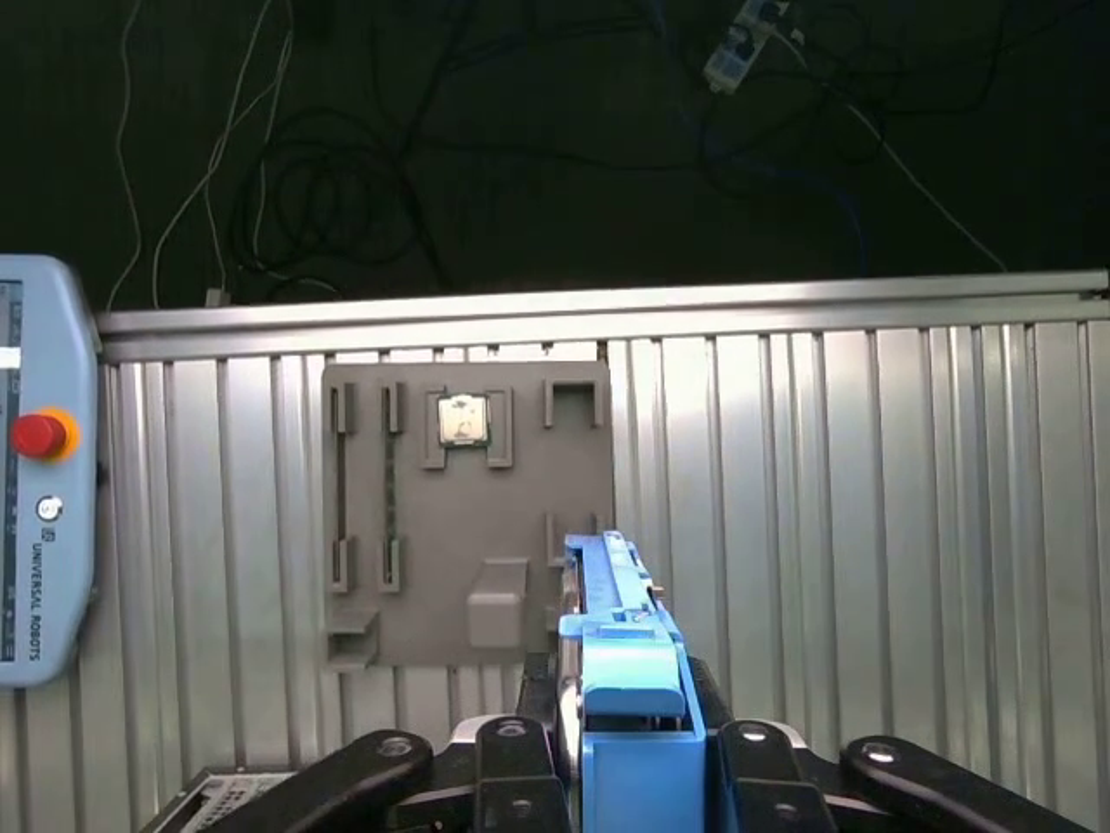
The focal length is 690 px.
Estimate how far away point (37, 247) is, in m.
1.33
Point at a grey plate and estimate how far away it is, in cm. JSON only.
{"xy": [465, 511], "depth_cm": 49.3}
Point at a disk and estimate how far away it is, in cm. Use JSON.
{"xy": [606, 589], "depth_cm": 16.5}
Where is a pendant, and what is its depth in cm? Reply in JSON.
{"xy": [42, 471], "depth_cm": 46.2}
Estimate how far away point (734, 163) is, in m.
1.34
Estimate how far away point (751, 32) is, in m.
1.33
